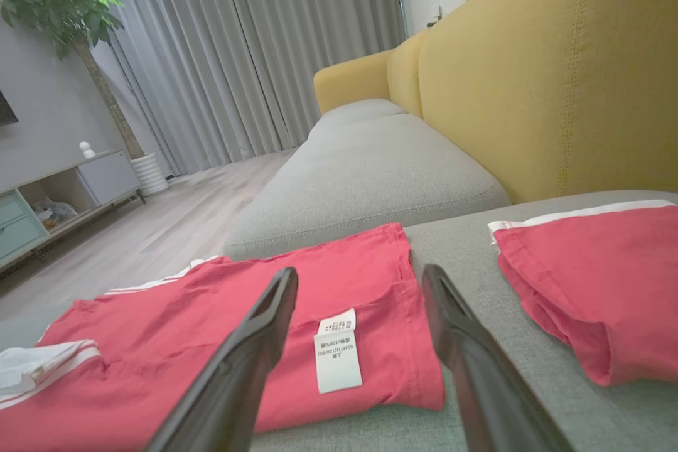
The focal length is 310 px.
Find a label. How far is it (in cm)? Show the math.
Location: (336, 351)
Opposite edges: (315, 353), (356, 349)
Size in pixels = sqrt((356 - 315)**2 + (353 - 349)**2) = 41 px
Physical size ~ 2.6 cm
Depth = focal length * physical size / size in pixels = 310 * 2.6 / 41 = 19.7 cm
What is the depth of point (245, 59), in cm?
313.2
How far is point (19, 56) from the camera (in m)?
2.122
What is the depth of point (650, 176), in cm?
46.1
